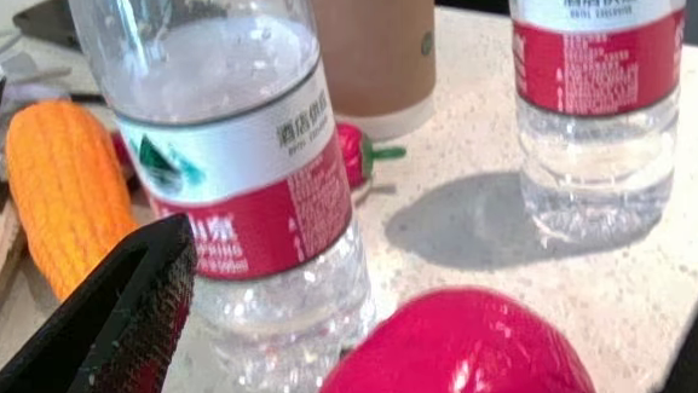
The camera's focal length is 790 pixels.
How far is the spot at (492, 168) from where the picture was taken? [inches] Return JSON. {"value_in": 15.1}
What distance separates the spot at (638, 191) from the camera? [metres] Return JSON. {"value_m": 0.314}
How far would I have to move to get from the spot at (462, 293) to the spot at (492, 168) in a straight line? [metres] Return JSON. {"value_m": 0.178}
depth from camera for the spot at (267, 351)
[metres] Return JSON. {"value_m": 0.273}
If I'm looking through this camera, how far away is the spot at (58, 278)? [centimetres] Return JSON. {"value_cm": 33.1}
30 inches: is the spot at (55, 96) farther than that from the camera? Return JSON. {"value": false}
